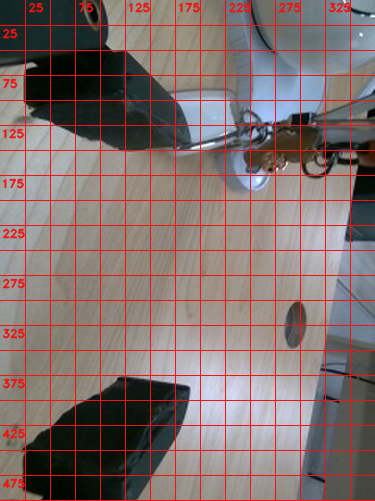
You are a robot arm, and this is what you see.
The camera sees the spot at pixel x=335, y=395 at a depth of 2.08 m.
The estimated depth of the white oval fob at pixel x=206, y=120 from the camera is 0.22 m.
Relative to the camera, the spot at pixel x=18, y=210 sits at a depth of 0.16 m.
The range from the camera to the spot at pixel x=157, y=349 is 0.23 m.
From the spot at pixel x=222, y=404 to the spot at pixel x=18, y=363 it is 0.17 m.
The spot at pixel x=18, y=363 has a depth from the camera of 0.17 m.
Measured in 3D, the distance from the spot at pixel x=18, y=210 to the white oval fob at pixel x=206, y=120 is 0.13 m.
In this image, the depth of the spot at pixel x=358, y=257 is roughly 2.29 m.
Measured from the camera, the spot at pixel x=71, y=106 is 0.07 m away.
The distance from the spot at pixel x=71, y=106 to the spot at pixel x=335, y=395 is 2.39 m.
